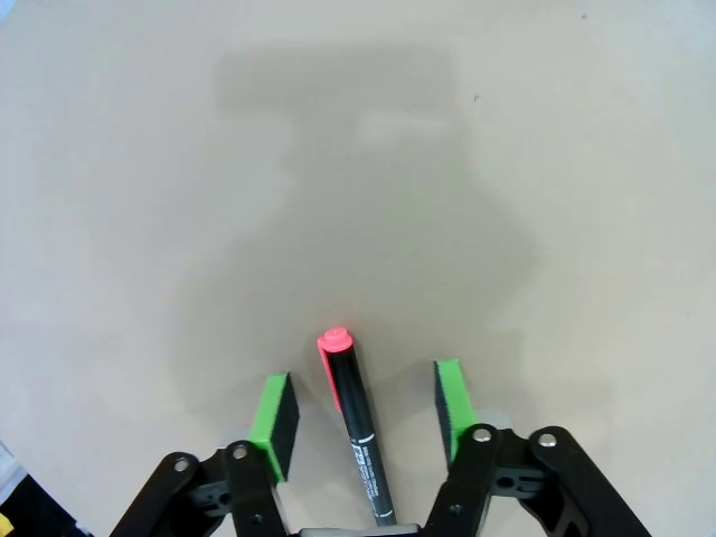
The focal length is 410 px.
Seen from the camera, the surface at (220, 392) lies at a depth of 16 centimeters.
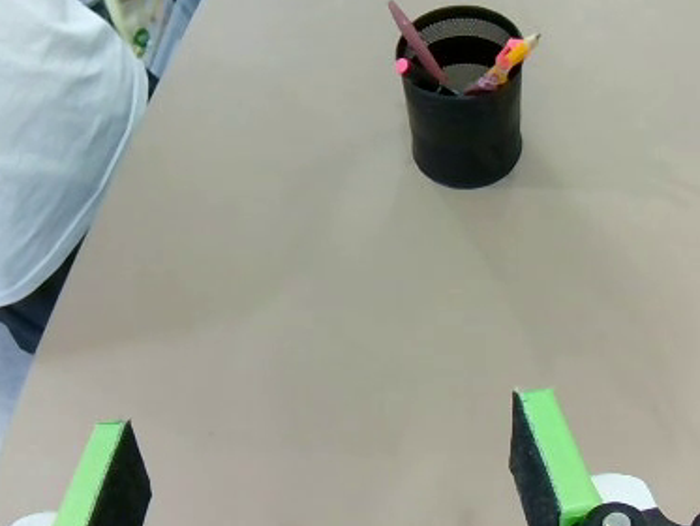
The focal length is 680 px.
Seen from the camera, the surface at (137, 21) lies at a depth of 175 centimeters.
